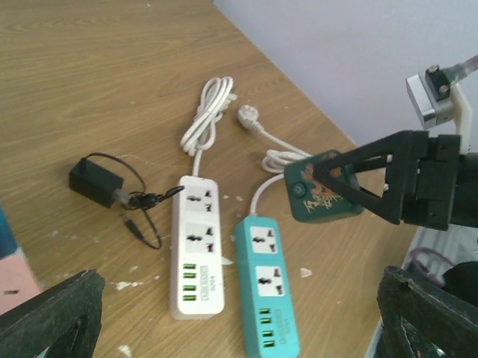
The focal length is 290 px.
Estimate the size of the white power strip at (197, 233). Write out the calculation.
Physical size ≈ 16.1 cm
Edge pixels: (197, 177), (197, 318)
Size in pixels = 318 - 177 = 141 px
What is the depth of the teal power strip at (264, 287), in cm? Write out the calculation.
Physical size ≈ 5.6 cm
Edge pixels: (240, 291), (288, 284)
Size in pixels = sqrt((288 - 240)^2 + (291 - 284)^2) = 49 px
Depth = focal length * physical size / size in pixels = 290 * 5.6 / 49 = 33.1 cm
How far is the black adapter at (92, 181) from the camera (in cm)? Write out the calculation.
Physical size ≈ 4.8 cm
Edge pixels: (71, 170), (114, 192)
Size in pixels = sqrt((114 - 71)^2 + (192 - 170)^2) = 48 px
Depth = focal length * physical size / size in pixels = 290 * 4.8 / 48 = 29.0 cm
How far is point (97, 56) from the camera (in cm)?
44.3
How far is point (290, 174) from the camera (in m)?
0.27
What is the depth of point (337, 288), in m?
0.41
